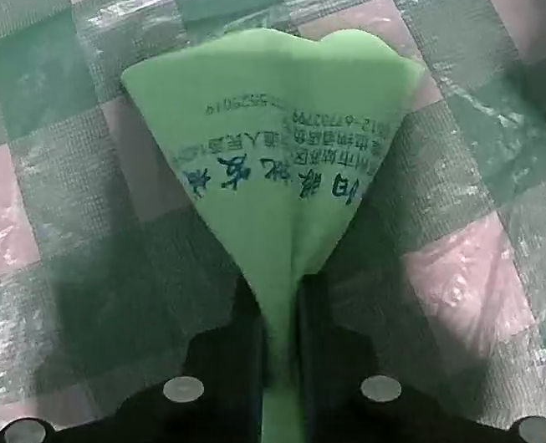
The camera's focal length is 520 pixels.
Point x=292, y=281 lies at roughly 5 in from the camera.
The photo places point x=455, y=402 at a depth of 5 in.
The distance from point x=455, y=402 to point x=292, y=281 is 2 in.
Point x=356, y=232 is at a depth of 5 in.
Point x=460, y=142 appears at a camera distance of 5 in.
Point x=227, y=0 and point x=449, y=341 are 4 in apart.
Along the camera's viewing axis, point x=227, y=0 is 5 in out.
